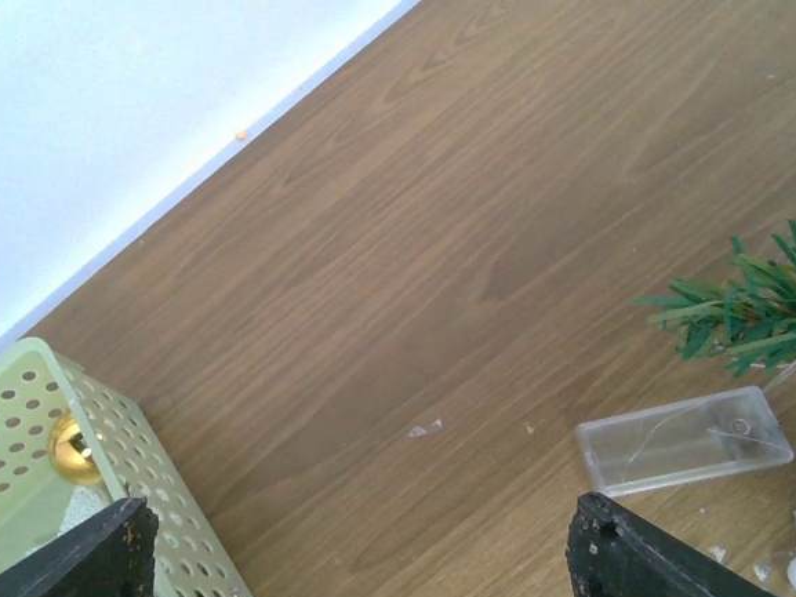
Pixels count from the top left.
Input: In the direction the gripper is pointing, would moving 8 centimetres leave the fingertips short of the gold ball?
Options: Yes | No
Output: Yes
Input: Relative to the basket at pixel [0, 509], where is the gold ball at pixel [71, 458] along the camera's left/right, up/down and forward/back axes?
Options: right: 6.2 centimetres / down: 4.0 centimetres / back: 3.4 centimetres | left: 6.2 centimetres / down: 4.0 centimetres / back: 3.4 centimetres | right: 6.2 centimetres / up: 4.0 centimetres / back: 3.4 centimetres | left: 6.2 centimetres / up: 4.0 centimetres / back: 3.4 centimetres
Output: right: 6.2 centimetres / up: 4.0 centimetres / back: 3.4 centimetres
